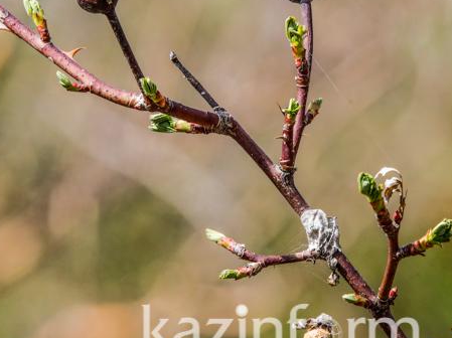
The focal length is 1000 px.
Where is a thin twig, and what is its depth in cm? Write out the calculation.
Position in the image: (303, 76)
Opposite edges: (293, 163), (311, 2)
Span in the image = √((311 - 293)² + (163 - 2)²) = 162 px
Physical span ≈ 3.7 cm
Depth = focal length · physical span / span in the image = 1000 · 3.7 / 162 = 22.8 cm
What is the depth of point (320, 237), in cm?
21.9
